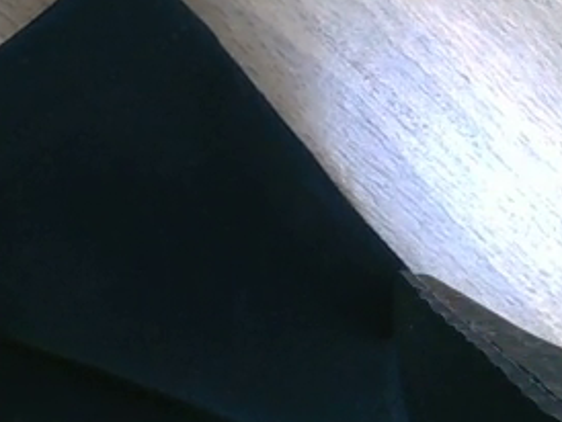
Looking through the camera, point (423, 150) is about 6.2 inches away.
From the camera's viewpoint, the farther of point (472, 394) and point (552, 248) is point (552, 248).
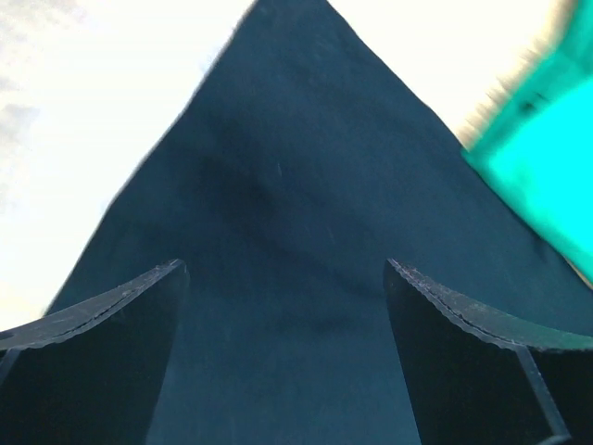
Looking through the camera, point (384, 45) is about 7.6 inches away.
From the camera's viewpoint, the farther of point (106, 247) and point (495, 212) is point (495, 212).
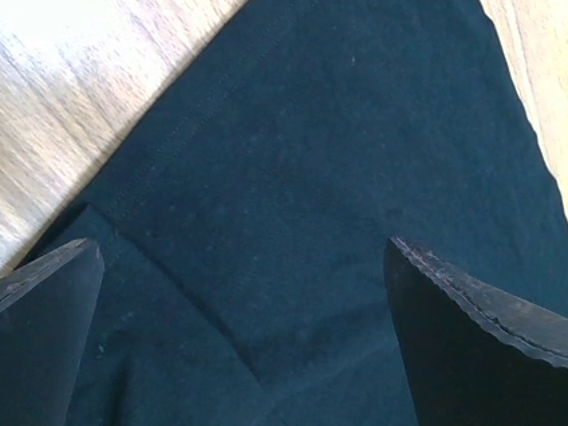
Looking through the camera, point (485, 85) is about 11.9 inches away.
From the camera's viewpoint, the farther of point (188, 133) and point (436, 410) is point (188, 133).
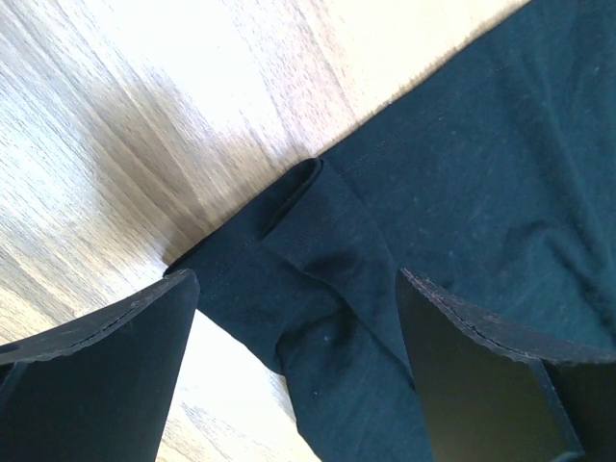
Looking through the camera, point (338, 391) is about 8.8 inches away.
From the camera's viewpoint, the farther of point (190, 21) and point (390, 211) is point (390, 211).
